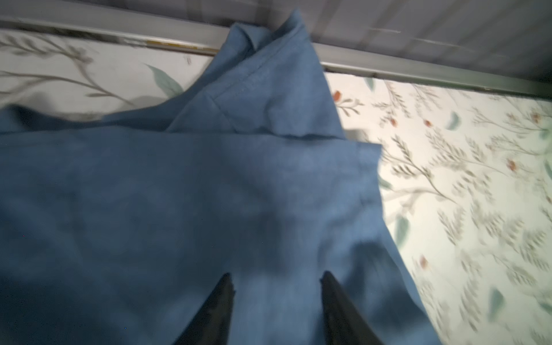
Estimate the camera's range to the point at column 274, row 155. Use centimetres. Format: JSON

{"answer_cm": 12.9}

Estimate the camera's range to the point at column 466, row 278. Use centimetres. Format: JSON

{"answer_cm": 17.5}

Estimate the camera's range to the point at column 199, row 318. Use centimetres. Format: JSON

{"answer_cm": 6.7}

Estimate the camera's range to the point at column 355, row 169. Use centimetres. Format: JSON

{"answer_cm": 15.1}

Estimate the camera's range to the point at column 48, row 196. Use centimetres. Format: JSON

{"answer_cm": 9.6}

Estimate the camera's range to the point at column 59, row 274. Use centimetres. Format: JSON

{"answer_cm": 9.4}

